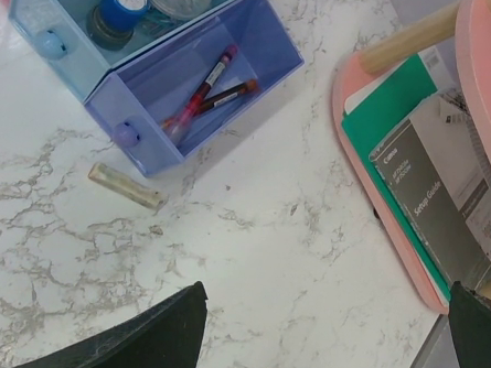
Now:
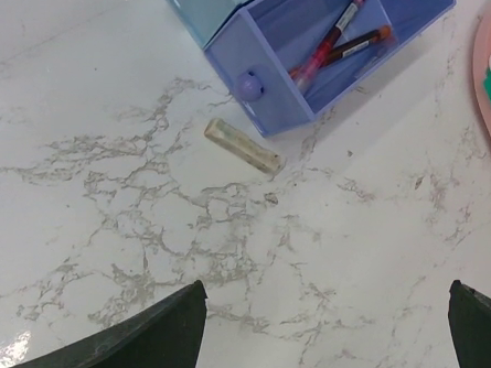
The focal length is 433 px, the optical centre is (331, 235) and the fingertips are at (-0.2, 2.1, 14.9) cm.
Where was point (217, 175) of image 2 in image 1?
[102, 212]
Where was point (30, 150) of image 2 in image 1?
out of view
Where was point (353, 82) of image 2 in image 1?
[220, 126]
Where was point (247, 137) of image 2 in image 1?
[129, 177]
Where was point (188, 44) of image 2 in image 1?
[68, 99]
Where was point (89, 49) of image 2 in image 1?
out of view
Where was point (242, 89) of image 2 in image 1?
[119, 137]
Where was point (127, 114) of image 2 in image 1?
[10, 161]
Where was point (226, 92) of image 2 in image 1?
[108, 139]
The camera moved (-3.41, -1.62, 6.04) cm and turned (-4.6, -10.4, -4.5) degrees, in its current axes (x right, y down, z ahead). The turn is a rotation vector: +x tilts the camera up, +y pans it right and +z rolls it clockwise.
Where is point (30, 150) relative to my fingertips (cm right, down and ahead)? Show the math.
Match in image 1: out of view, so can't triangulate
Depth by eye ≈ 25.3 cm
Right of the camera ≈ -17.8 cm
Down from the camera ≈ -5.1 cm
Offset = (right, down, depth) − fingertips = (-17.8, -5.1, 25.3) − (-0.2, 2.1, 14.9) = (-17.6, -7.2, 10.4) cm
Between the fingers? no
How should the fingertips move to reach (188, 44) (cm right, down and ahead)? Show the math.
Match in image 1: (68, 99)
Lens distortion: small, but there's too little parallax to triangulate reliably
Depth by eye ≈ 29.6 cm
Right of the camera ≈ -9.9 cm
Down from the camera ≈ -13.2 cm
Offset = (right, down, depth) − fingertips = (-9.9, -13.2, 29.6) − (-0.2, 2.1, 14.9) = (-9.7, -15.3, 14.7) cm
Between the fingers? no
